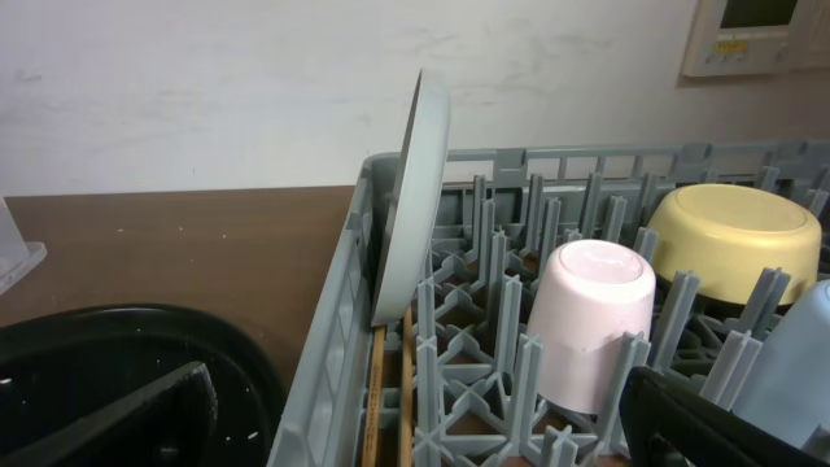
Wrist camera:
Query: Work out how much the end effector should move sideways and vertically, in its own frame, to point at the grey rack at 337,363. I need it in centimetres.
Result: The in-plane displacement from the gripper axis to the grey rack at 337,363 amounts to 4.0 centimeters left and 8.8 centimeters down.
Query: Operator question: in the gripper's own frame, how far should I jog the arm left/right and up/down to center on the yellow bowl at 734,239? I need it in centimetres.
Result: The sideways and vertical offset from the gripper's axis to the yellow bowl at 734,239 is 21.9 centimeters right and 5.1 centimeters down.
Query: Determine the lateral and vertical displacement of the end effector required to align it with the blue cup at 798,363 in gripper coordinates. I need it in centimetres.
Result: In the tool frame, pointing the fingers straight at the blue cup at 798,363 calls for a shift of 18.7 centimeters right and 7.1 centimeters down.
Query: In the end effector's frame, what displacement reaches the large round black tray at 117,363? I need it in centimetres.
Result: The gripper should go 23.4 centimeters left, 16.1 centimeters down and 18.3 centimeters forward.
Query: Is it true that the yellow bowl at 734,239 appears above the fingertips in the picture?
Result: Yes.
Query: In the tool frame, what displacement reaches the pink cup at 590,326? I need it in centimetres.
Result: Measured from the fingertips in the gripper's frame, the pink cup at 590,326 lies 9.4 centimeters right, 6.6 centimeters down and 11.0 centimeters forward.
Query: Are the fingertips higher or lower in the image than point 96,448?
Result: In the image, the fingertips appear higher than point 96,448.
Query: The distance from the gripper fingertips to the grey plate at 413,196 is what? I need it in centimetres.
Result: My estimate: 14.1 centimeters.
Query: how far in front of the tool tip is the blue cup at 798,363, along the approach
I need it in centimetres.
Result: Still 8.7 centimeters.
